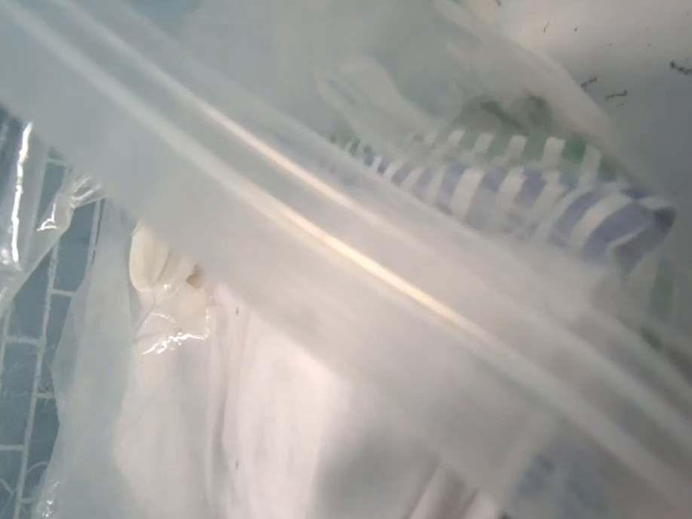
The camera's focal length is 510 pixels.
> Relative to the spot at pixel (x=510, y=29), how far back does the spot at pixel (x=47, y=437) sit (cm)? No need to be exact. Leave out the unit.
41
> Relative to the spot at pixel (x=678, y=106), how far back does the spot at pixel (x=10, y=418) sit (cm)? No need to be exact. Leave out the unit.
46
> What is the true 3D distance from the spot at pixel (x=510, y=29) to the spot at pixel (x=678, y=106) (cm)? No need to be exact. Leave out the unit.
8
